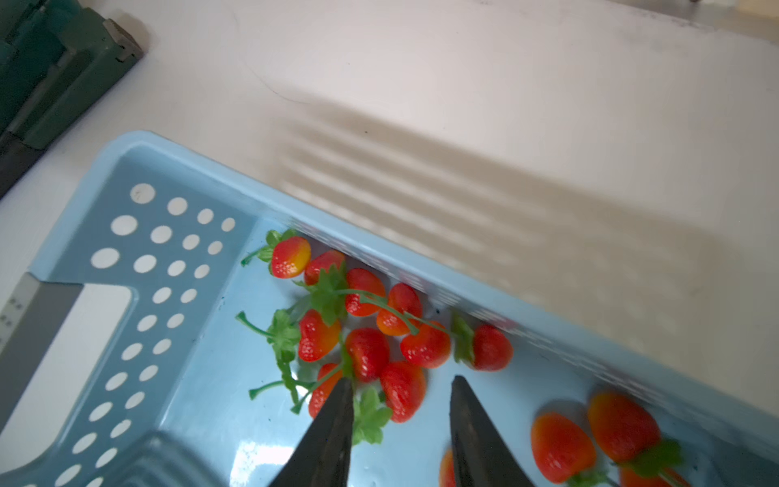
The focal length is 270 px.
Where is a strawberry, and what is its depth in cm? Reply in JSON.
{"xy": [404, 384], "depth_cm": 14.1}
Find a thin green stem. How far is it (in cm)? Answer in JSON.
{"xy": [242, 315], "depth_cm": 17.0}
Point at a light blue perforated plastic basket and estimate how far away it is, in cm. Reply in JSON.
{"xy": [190, 366], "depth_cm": 17.1}
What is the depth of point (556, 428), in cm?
13.1
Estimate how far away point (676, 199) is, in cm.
15.3
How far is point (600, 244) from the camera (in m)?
0.15
